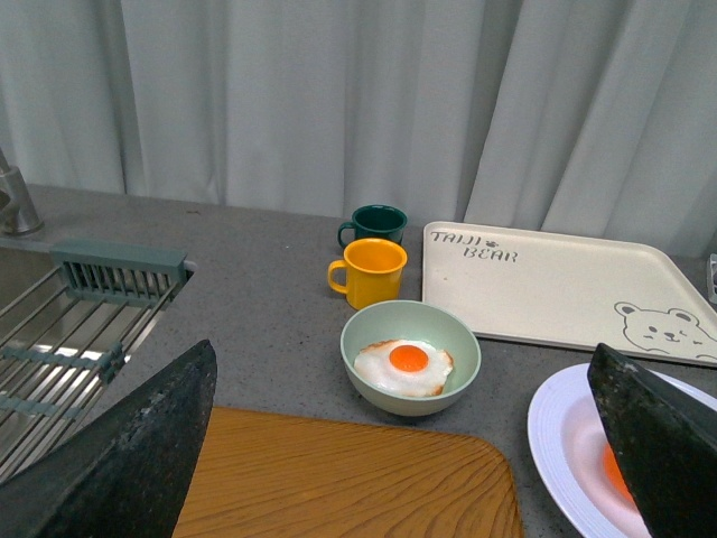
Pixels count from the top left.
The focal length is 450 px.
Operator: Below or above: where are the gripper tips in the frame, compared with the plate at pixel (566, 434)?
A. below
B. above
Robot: B
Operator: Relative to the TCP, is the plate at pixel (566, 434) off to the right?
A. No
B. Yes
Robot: B
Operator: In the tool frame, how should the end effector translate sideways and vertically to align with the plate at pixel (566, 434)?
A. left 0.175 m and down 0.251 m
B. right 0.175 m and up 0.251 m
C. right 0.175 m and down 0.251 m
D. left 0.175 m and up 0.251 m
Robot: C
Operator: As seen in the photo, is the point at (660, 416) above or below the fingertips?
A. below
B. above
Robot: A
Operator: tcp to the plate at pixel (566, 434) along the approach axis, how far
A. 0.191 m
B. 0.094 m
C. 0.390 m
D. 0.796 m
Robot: A
